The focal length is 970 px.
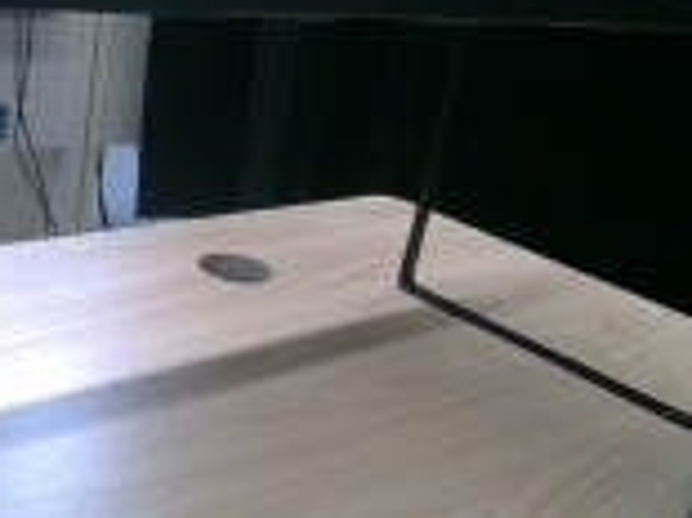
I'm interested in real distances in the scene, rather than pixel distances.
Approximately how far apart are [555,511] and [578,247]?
1090mm

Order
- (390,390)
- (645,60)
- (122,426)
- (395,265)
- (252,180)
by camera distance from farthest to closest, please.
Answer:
(252,180) > (645,60) > (395,265) > (390,390) > (122,426)

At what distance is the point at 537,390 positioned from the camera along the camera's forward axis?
561mm

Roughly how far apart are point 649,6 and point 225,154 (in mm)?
1605

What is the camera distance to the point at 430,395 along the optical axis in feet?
1.731

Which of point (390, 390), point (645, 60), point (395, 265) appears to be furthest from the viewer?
point (645, 60)

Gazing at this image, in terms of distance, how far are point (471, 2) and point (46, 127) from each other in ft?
5.710

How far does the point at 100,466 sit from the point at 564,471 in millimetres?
220

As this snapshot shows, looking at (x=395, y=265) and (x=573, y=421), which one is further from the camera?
(x=395, y=265)

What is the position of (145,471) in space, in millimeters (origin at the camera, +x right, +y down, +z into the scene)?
(-84, 89, 396)

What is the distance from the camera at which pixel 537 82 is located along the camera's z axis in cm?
152.6

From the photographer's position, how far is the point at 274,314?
1.951ft

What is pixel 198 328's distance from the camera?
1.809 ft

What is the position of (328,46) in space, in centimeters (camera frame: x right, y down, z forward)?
(-4.1, -37.3, 177.2)

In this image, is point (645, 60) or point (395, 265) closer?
point (395, 265)

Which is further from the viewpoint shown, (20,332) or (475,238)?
(475,238)

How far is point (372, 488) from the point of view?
42.4cm

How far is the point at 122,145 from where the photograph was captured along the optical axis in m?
2.061

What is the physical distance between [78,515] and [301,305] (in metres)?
0.278

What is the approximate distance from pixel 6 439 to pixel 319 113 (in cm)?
147.2

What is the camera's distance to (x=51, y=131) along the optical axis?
6.156 feet

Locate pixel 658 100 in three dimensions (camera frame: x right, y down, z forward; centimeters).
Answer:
(39.2, -20.3, 139.0)

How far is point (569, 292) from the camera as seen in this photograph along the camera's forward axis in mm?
735
